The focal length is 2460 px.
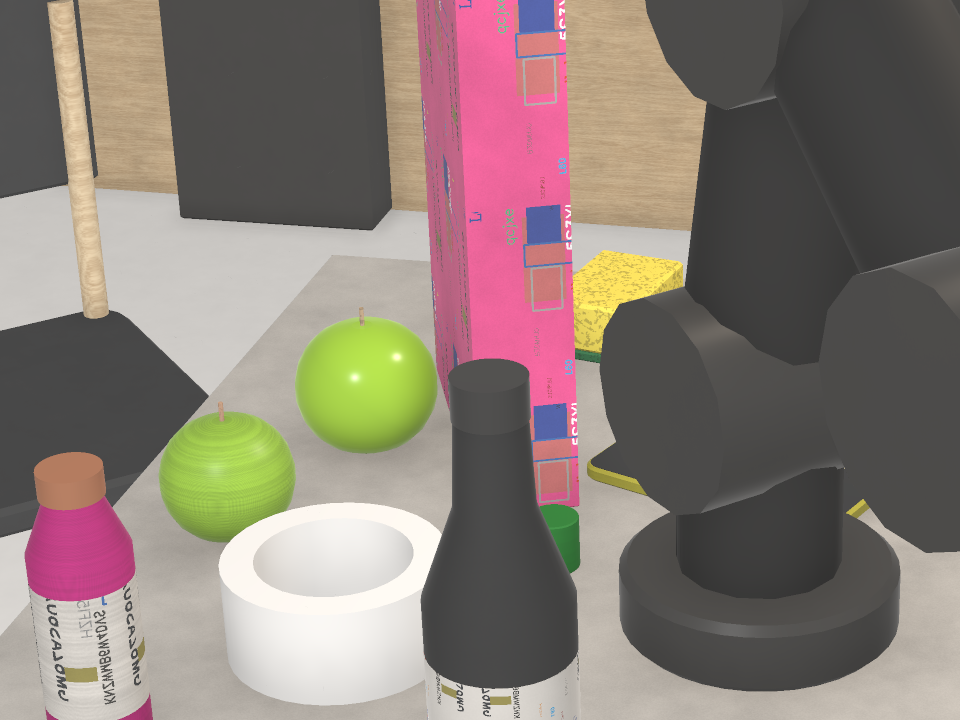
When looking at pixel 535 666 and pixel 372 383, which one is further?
pixel 372 383

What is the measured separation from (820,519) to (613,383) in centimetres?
11.3

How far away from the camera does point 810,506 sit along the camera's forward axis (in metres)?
1.118

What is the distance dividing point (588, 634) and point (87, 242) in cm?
160.4

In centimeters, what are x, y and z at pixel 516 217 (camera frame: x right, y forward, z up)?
(1.8, 122.4, 7.1)

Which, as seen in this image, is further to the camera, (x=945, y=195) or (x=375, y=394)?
(x=375, y=394)

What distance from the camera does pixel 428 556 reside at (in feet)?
3.793

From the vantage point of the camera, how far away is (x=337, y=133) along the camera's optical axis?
4.122m

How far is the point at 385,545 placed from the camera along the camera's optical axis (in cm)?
119.2

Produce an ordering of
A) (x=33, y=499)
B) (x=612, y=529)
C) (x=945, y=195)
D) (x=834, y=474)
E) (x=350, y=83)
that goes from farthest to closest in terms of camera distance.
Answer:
1. (x=350, y=83)
2. (x=33, y=499)
3. (x=612, y=529)
4. (x=834, y=474)
5. (x=945, y=195)

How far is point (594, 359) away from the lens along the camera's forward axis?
1458mm

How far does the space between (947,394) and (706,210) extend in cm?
26.0

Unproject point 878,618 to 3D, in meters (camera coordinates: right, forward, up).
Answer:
(0.183, 1.132, -0.119)

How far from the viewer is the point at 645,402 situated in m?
1.115

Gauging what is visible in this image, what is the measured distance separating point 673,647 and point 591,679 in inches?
1.65

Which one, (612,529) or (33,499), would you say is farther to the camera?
(33,499)

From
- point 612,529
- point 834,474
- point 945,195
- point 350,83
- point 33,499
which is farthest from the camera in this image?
point 350,83

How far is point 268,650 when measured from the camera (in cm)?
112.9

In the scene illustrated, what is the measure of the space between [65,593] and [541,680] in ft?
0.818

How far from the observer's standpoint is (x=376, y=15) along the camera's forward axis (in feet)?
13.474

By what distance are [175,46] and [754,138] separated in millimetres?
3209

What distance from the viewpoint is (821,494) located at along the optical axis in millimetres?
1122

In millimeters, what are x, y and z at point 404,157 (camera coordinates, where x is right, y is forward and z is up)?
(-130, 4223, 348)
